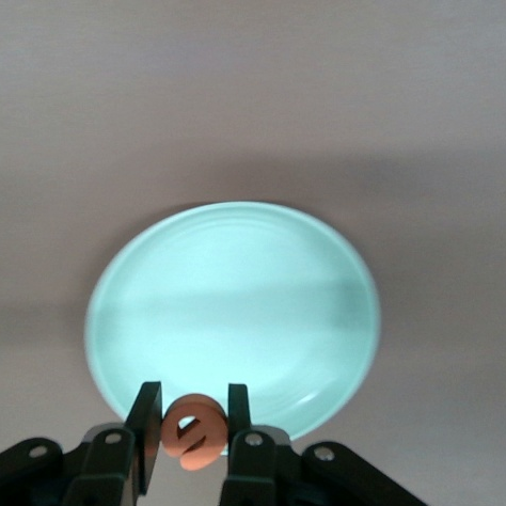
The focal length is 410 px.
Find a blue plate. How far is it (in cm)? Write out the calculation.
Pixel: (246, 293)
Opposite edges: (92, 297), (378, 333)
Size in the image = sqrt((378 - 92)^2 + (333 - 297)^2) = 288 px
True size ≈ 19.5 cm
Distance from the camera = focal length * true size / size in the image = 410 * 19.5 / 288 = 27.8 cm
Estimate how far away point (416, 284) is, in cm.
30.7
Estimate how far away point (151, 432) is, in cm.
13.8
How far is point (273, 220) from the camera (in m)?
0.271
